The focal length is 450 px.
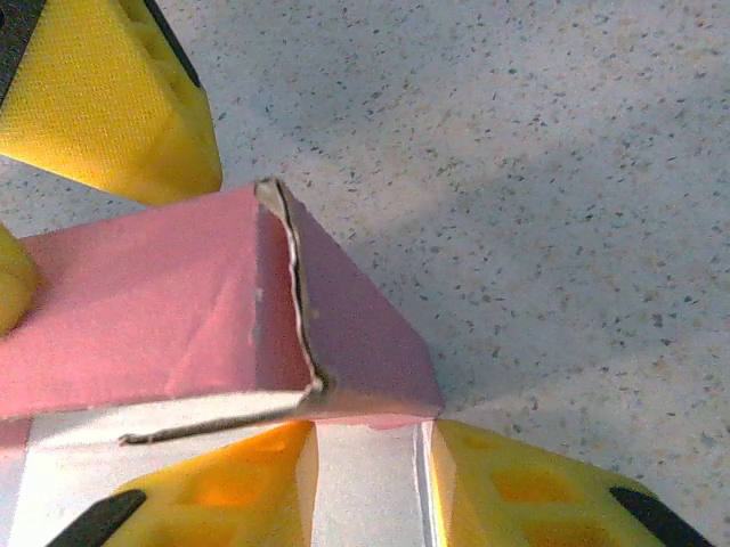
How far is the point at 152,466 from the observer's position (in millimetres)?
190

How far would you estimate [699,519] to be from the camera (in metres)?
0.137

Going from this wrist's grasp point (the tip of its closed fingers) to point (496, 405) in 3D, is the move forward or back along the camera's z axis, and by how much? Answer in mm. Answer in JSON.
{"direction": "forward", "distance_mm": 69}

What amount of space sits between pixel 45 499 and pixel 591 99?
0.298 m

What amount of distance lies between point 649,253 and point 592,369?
48mm

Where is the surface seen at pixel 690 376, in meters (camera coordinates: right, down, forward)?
(0.108, 0.033, 0.148)

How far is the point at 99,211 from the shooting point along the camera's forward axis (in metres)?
0.244

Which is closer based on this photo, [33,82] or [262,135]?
[33,82]

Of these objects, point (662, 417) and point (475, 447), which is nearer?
point (475, 447)

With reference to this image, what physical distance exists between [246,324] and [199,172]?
0.254 feet

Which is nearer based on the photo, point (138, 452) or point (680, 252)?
point (680, 252)

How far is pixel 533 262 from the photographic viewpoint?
172 millimetres

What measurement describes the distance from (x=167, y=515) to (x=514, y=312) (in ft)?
0.457

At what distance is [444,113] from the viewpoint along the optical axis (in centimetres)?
20.2

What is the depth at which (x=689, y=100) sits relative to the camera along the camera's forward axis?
0.174m

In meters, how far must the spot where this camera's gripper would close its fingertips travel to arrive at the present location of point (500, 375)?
0.086

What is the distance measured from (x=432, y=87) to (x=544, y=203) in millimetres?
78

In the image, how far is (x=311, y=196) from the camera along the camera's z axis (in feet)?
0.684

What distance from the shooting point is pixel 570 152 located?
0.593 feet

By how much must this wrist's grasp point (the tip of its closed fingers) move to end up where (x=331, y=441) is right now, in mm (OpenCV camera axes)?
(-15, 29, 81)

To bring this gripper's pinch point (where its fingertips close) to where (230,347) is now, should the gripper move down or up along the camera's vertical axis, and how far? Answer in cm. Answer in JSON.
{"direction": "up", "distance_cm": 2.7}

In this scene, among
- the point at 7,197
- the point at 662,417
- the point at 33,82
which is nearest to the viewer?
the point at 33,82

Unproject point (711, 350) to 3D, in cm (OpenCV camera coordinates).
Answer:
(11.6, 2.4, 14.8)

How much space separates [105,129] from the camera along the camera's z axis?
113 mm

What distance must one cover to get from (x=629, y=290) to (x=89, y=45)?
181 millimetres

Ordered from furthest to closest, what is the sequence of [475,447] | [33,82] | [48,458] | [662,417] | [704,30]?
[48,458] → [704,30] → [662,417] → [33,82] → [475,447]

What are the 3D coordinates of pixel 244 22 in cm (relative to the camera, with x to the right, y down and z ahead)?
(-7.0, -14.8, 25.6)
